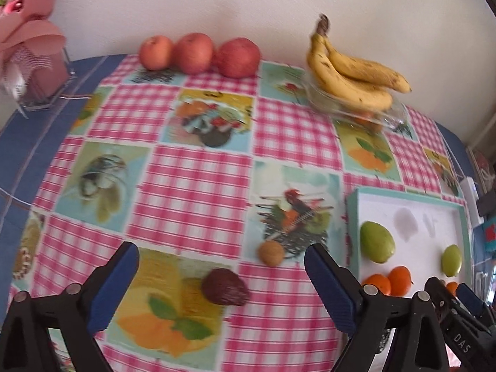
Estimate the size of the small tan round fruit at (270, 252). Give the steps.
Real size ≈ 2.4 cm
Edge pixels: (263, 264), (278, 242)
Apparent size = √((278 - 263)² + (264 - 242)²) = 27 px
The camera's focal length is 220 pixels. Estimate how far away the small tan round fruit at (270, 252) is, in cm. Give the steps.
Distance = focal length · real size / apparent size = 220 · 2.4 / 27 = 19.6 cm
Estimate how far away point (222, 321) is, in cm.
17.3
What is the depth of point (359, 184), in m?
0.24
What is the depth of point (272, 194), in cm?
23.6
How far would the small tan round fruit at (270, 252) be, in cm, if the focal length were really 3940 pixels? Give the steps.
Distance = focal length · real size / apparent size = 3940 · 2.4 / 27 = 350.2 cm
